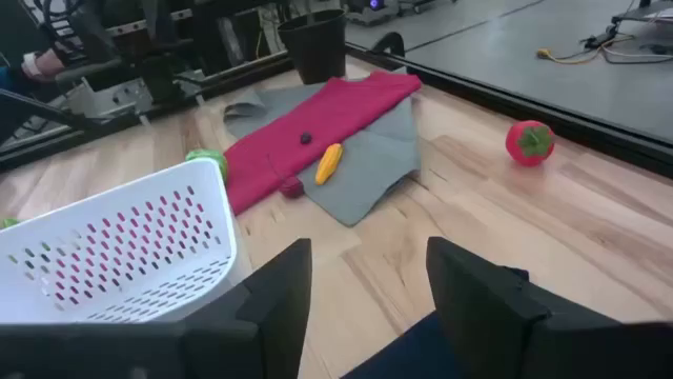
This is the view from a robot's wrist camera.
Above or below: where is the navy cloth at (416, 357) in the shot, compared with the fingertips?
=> below
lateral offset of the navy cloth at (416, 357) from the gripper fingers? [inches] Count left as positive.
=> -1.3
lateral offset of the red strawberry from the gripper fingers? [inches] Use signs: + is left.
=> -6.1
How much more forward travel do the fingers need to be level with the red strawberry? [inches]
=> 7.7
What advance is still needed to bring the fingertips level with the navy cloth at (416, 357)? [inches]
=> 2.0
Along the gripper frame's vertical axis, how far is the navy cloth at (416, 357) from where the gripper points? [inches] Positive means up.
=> -3.8
